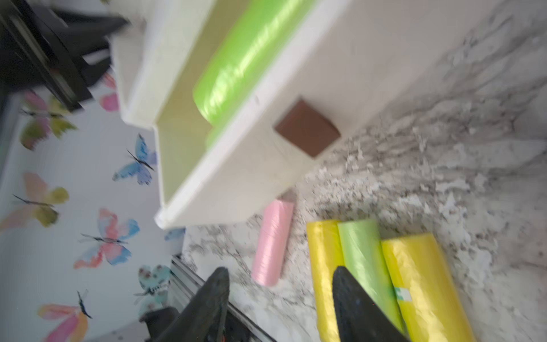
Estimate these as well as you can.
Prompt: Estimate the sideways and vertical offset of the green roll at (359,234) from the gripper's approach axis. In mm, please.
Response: right 94mm and down 69mm

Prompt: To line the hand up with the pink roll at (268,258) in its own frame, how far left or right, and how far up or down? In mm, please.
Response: left 12mm and down 170mm

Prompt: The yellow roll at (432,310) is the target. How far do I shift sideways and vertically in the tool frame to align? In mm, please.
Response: right 139mm and down 93mm

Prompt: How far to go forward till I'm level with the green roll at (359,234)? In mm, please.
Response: 101mm

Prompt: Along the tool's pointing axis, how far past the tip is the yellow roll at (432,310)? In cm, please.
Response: 3.9cm

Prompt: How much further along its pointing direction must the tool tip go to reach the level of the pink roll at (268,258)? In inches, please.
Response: 6.1in

